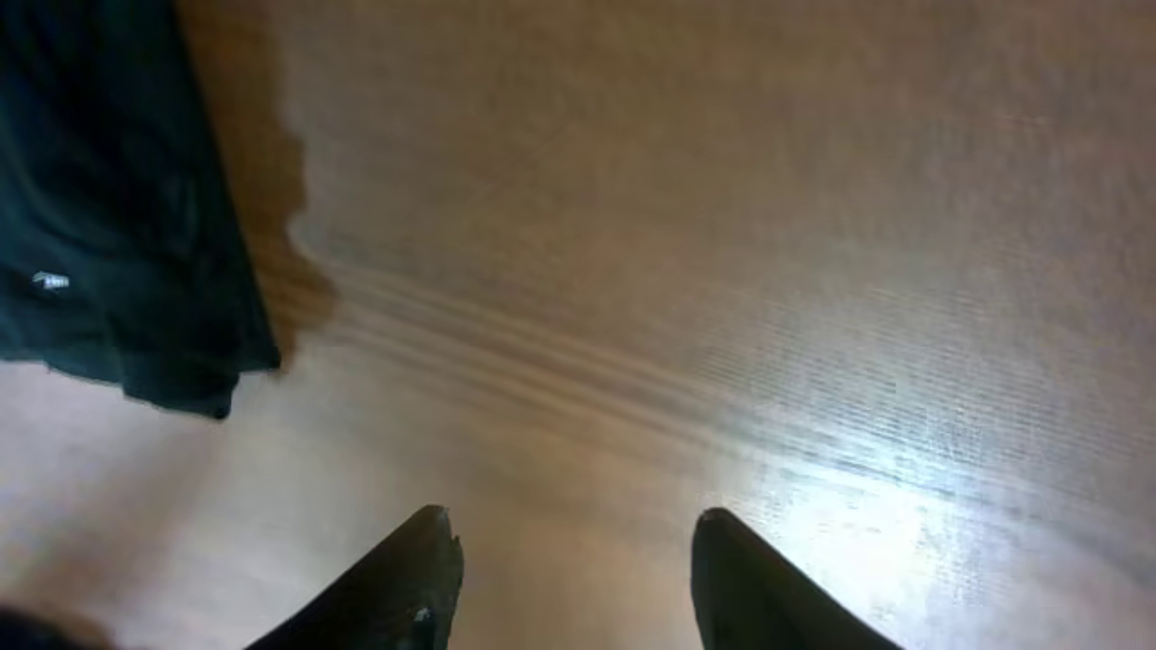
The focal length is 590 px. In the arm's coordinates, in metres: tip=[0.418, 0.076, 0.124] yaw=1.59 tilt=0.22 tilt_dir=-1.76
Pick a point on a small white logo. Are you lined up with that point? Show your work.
Small white logo: at (49, 280)
Spot straight below the gripper: (651, 286)
Offset right in the picture ≈ -0.239 m
Offset up in the picture ≈ -0.005 m
Picture right, in the arm's axes = (cos(yaw), sin(yaw)) = (cos(1.59), sin(1.59)) = (-0.019, 1.000)
Picture up, in the arm's axes = (-sin(yaw), cos(yaw)) = (-1.000, -0.019)
Move = offset right · picture right + offset up · picture up = -0.239 · (-0.019, 1.000) + (-0.005) · (-1.000, -0.019) = (0.010, -0.239) m
New position = tip + move = (0.418, 0.076) + (0.010, -0.239) = (0.428, -0.163) m
Length of the move = √(0.010² + (-0.239)²) = 0.239 m
Lined up (within 0.02 m)? 0.239 ≥ 0.02, so no
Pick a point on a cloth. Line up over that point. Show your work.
Cloth: at (130, 298)
Spot straight below the gripper: (651, 286)
Offset right in the picture ≈ -0.196 m
Offset up in the picture ≈ -0.008 m
Picture right, in the arm's axes = (cos(yaw), sin(yaw)) = (cos(1.59), sin(1.59)) = (-0.019, 1.000)
Picture up, in the arm's axes = (-sin(yaw), cos(yaw)) = (-1.000, -0.019)
Move = offset right · picture right + offset up · picture up = -0.196 · (-0.019, 1.000) + (-0.008) · (-1.000, -0.019) = (0.012, -0.196) m
New position = tip + move = (0.418, 0.076) + (0.012, -0.196) = (0.430, -0.120) m
Length of the move = √(0.012² + (-0.196)²) = 0.196 m
Lined up already (within 0.02 m)? 0.196 ≥ 0.02, so no
